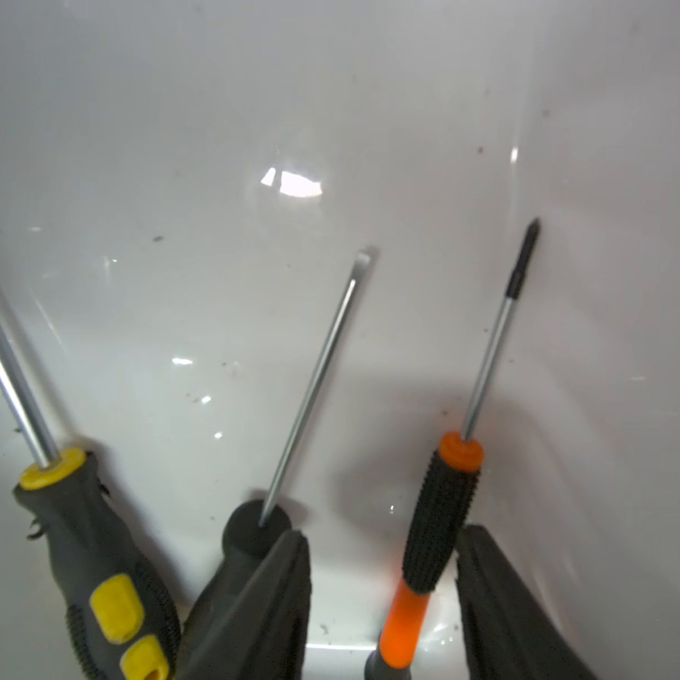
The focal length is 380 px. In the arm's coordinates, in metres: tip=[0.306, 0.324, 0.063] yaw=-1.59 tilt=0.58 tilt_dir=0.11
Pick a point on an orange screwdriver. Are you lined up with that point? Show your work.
Orange screwdriver: pixel (437, 531)
Where the gripper would land: (390, 516)
Gap right in the picture ≈ 0.014 m
Gap up in the picture ≈ 0.001 m
Picture right, in the arm's axes = (cos(yaw), sin(yaw)) = (cos(-1.59), sin(-1.59)) = (-0.019, -1.000)
Picture up, in the arm's axes = (-sin(yaw), cos(yaw)) = (1.000, -0.019)
Move = gap right · picture right + gap up · picture up = 0.014 · (-0.019, -1.000) + 0.001 · (1.000, -0.019) = (0.001, -0.014) m
Target = tip + move = (0.306, 0.324) + (0.001, -0.014) = (0.307, 0.310) m
Distance to move = √(0.001² + (-0.014)²) = 0.014 m
Lined up (within 0.02 m)? 0.014 < 0.02, so yes
